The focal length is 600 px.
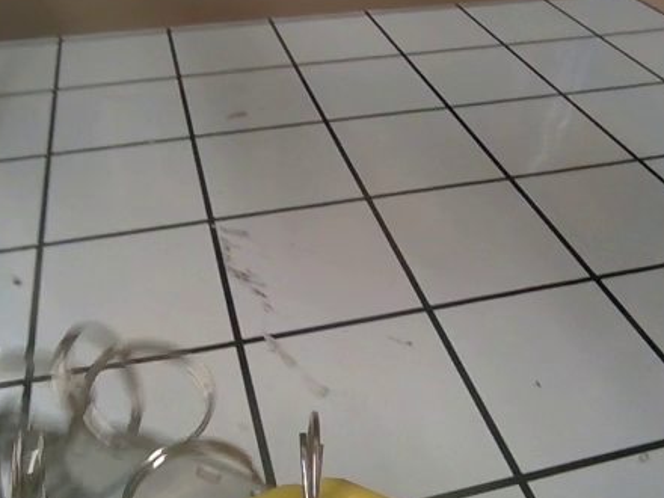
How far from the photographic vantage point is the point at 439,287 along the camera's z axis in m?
0.326

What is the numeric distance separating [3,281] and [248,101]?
238 millimetres

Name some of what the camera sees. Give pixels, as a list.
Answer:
- thin silvery keyring (310,473)

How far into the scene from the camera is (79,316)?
0.298 m

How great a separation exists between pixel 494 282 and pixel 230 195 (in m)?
0.170

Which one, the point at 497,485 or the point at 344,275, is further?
the point at 344,275

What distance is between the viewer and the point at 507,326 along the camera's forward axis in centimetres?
30.7

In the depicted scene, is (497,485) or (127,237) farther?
(127,237)

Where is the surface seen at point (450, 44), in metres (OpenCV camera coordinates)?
(0.109, -0.188, 0.573)

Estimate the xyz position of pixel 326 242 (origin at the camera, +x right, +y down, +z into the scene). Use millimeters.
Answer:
(-3, -4, 351)

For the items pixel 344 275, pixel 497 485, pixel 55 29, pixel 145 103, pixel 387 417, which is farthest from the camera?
pixel 55 29

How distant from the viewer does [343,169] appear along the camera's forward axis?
16.12 inches

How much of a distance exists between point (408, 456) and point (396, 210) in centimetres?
17.1

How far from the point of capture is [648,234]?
37.0 cm

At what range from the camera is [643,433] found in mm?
262

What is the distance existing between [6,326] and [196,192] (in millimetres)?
143

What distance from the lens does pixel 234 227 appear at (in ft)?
1.174

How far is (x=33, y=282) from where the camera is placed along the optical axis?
1.030 ft
